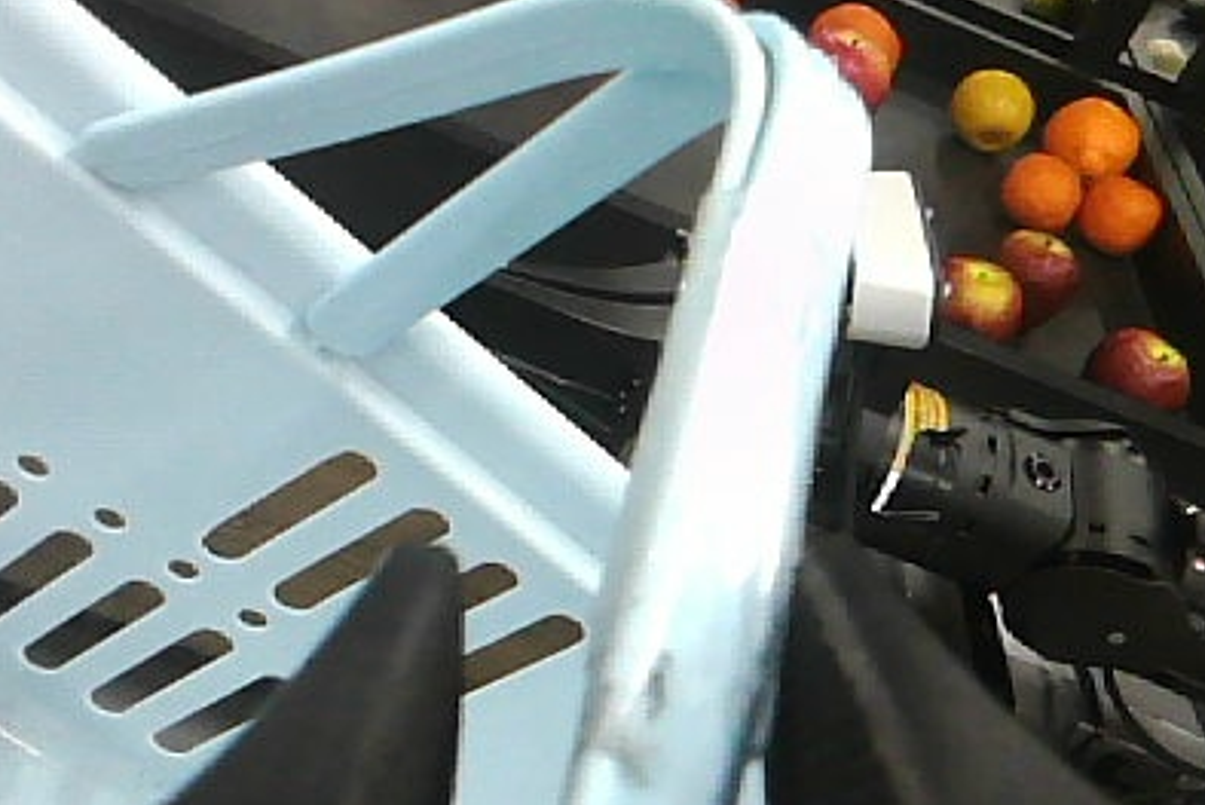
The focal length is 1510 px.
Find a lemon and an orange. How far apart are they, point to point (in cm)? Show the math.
Lemon: pixel (995, 111), depth ≈ 149.7 cm
Orange: pixel (1096, 136), depth ≈ 151.1 cm
Gap in the image plane ≈ 10.6 cm
Depth gap = 151.1 - 149.7 = 1.4 cm
Straight-line distance = √(gap in the image plane² + depth gap²) = √(10.6² + 1.4²) = 10.7 cm
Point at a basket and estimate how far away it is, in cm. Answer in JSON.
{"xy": [62, 420], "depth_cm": 25.5}
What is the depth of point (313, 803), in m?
0.079
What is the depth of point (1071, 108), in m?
1.541
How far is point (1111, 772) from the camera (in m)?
0.526
